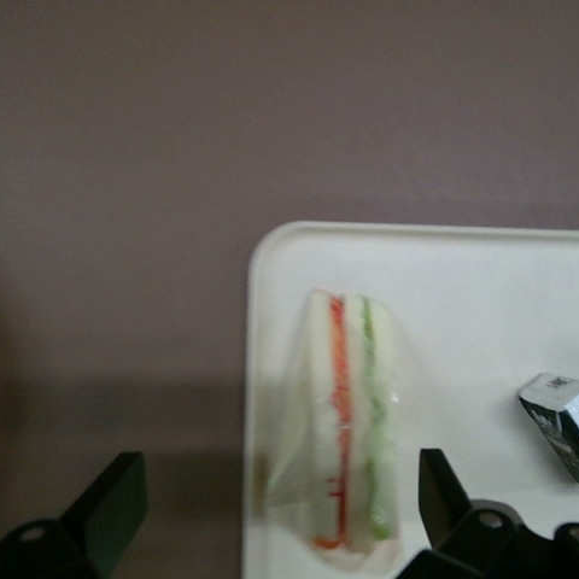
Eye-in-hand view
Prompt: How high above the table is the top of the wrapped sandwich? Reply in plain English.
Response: The top of the wrapped sandwich is 37 mm above the table.

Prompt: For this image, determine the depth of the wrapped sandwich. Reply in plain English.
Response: The wrapped sandwich is at a depth of 272 mm.

